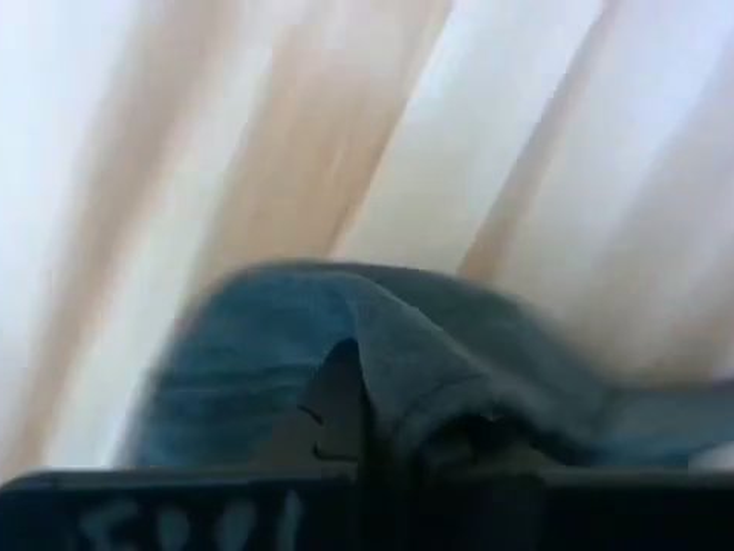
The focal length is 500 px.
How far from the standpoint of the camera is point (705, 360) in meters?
0.21

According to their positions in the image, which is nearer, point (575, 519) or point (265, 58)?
point (575, 519)

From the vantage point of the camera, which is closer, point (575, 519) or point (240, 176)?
point (575, 519)

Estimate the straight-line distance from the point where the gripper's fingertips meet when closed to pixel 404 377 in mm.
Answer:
22

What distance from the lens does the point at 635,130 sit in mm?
171

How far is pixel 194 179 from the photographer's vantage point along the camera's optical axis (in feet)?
0.51

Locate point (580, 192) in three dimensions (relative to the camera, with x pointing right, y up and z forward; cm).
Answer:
(7.2, 2.8, 17.5)

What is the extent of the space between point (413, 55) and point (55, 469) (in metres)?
0.21

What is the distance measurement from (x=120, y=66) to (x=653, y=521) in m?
0.16

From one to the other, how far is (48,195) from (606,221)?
0.620ft

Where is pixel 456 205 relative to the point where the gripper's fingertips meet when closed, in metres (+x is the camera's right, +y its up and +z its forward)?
(0.029, 0.044, 0.061)

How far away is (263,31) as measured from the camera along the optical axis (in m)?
0.14

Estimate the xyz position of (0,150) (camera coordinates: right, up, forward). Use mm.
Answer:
(-115, 39, 145)

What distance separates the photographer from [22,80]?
0.14 meters

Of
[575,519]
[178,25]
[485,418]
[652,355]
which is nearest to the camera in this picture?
[575,519]

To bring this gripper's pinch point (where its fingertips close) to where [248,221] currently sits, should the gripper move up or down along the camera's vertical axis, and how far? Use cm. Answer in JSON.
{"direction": "up", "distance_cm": 3.8}

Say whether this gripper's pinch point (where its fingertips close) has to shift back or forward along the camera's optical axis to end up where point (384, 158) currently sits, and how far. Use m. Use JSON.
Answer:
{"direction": "forward", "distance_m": 0.053}

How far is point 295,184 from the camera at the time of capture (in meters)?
0.16

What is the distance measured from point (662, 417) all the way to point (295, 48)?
0.641 feet

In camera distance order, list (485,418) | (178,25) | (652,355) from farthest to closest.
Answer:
1. (652,355)
2. (178,25)
3. (485,418)

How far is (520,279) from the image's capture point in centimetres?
18.4

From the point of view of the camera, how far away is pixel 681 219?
0.18 m

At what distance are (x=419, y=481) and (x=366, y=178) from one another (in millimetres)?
112

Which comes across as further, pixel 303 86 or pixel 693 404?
pixel 693 404

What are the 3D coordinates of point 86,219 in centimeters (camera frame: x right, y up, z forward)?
(-9.3, 1.8, 15.6)

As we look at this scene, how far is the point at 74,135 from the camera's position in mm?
147

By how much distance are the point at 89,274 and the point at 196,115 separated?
2.60 inches
